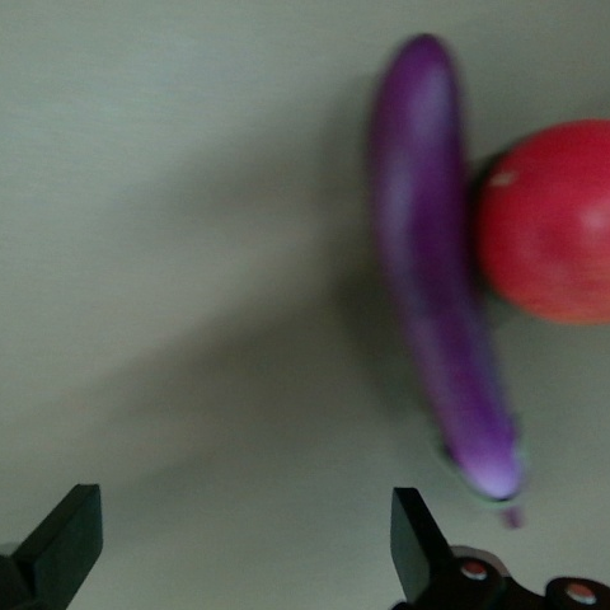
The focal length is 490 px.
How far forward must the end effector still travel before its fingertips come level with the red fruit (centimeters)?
2.2 centimetres
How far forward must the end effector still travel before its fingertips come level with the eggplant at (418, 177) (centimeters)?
3.9 centimetres
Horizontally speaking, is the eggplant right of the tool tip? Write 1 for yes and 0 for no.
1
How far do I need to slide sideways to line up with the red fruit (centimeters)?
right: 11.9 centimetres
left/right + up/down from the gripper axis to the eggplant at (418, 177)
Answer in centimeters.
right: 6.5 centimetres; up: 11.2 centimetres
